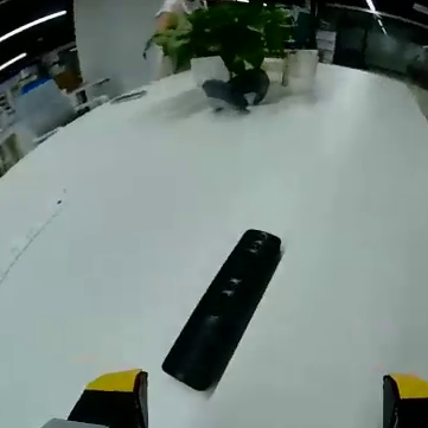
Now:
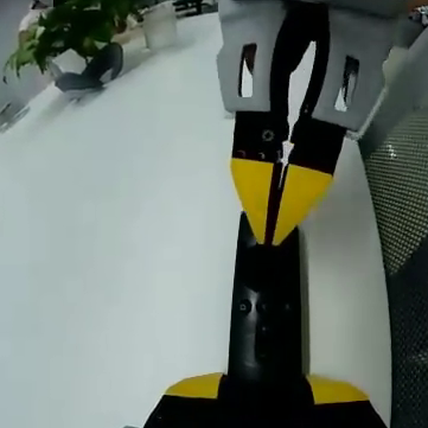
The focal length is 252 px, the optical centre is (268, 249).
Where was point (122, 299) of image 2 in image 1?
[310, 315]
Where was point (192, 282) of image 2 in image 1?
[370, 315]
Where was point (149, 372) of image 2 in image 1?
[330, 376]
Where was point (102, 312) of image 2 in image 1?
[288, 321]
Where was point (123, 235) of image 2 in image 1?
[309, 263]
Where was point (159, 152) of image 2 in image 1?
[331, 202]
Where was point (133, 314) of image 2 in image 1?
[320, 329]
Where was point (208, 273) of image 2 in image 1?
[381, 311]
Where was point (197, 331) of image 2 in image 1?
[372, 350]
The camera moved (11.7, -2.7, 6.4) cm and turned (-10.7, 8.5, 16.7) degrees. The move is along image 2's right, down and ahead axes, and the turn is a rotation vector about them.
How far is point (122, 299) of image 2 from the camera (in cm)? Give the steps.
Same point in image 1: (310, 315)
Lens distortion: too large to triangulate
Depth by eye ≈ 15.4 cm
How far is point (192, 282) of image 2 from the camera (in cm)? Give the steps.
Same point in image 1: (370, 315)
Lens distortion: too large to triangulate
Depth by eye ≈ 16.0 cm
